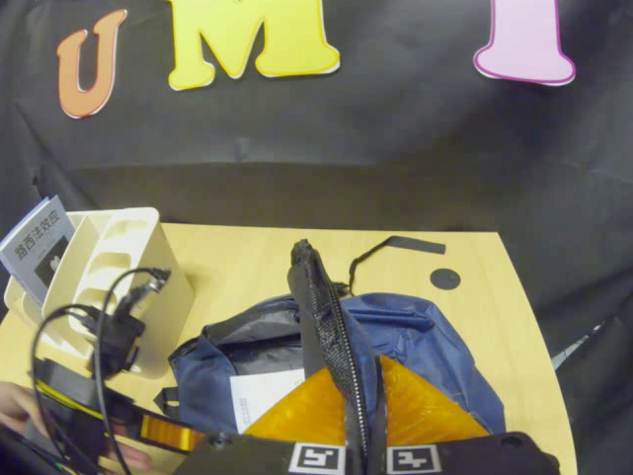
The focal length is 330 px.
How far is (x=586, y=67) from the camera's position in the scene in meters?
0.32

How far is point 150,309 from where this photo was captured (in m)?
0.43

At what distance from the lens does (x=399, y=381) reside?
112mm

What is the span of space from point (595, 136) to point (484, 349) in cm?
47.1

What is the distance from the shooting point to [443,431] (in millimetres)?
75

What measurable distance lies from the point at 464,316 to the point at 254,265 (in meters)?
0.41

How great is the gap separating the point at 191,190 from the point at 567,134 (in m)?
0.79

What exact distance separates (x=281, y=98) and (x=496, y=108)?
1.207 ft

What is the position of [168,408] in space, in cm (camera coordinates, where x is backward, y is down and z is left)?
(-37.7, 27.5, 22.8)

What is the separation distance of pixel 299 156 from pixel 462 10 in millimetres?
410

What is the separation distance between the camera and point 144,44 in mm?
514

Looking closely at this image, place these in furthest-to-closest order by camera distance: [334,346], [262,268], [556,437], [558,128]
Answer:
1. [262,268]
2. [558,128]
3. [556,437]
4. [334,346]

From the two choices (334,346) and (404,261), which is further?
(404,261)

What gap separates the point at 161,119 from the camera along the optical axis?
0.62 m

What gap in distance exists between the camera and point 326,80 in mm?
492

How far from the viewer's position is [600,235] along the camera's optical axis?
505mm

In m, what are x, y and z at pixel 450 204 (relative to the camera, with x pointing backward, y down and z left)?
(-0.599, -0.076, -0.262)

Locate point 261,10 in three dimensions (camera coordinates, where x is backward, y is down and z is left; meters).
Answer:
(-0.434, -0.448, 0.115)

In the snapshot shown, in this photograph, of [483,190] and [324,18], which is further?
[483,190]

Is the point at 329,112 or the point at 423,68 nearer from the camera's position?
the point at 423,68

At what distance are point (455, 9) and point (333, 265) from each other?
55.8 cm

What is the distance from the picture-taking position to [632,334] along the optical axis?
1.649 feet

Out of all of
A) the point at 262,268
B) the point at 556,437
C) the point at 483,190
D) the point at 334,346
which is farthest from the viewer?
the point at 262,268
